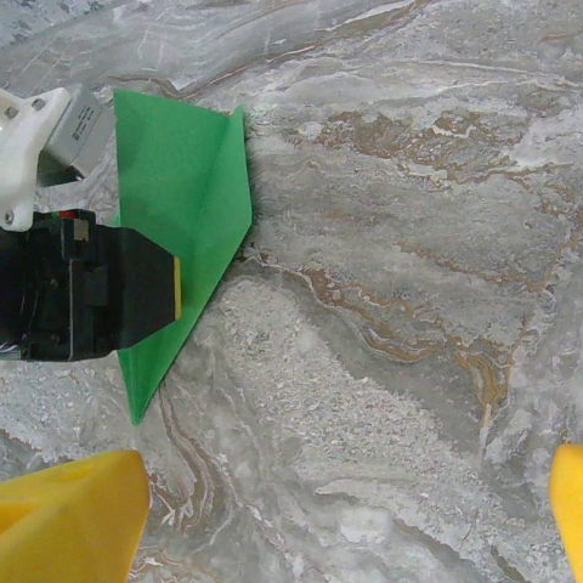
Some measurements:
- fingertips to the green paper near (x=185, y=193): left: 0.100 meters, up: 0.001 meters, forward: 0.227 meters
